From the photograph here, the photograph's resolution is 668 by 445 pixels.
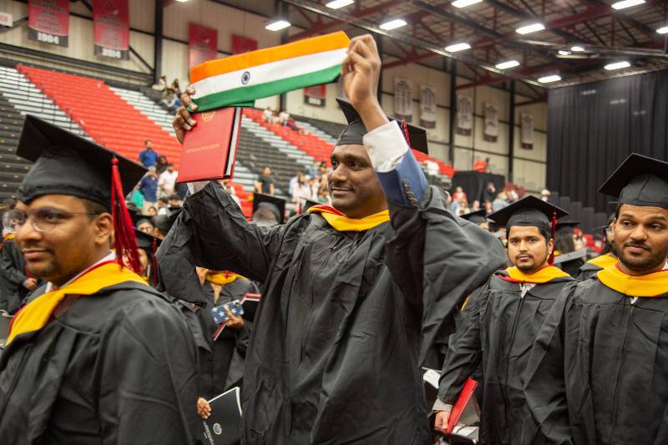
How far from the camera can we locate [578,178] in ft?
84.6

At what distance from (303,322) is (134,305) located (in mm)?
805

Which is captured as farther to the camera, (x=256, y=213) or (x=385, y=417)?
(x=256, y=213)

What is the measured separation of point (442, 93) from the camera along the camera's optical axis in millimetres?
29828

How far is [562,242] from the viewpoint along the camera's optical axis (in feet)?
25.0

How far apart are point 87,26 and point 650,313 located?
20.0 metres

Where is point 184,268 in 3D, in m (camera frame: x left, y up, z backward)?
(0.59, -0.18, -2.53)

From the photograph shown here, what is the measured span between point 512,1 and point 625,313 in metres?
20.5

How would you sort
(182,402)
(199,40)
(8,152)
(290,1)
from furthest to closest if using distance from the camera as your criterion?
1. (199,40)
2. (290,1)
3. (8,152)
4. (182,402)

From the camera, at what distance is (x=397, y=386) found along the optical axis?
2160mm

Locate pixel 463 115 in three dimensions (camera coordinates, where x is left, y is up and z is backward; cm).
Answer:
(-625, 515, -3048)

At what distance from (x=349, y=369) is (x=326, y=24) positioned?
22.4m

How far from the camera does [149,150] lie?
13703 millimetres

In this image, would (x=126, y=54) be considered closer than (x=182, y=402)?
No

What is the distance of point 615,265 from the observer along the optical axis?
3.13 meters

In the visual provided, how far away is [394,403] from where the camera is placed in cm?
214

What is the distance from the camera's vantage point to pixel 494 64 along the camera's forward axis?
2581cm

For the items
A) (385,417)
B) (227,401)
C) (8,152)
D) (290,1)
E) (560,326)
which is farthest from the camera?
(290,1)

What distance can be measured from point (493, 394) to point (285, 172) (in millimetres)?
15954

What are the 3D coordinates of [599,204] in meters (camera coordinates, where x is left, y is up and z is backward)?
(-10.15, 0.67, -24.25)

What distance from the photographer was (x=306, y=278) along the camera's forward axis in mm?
2422

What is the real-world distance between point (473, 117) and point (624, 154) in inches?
328

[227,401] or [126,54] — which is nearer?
[227,401]
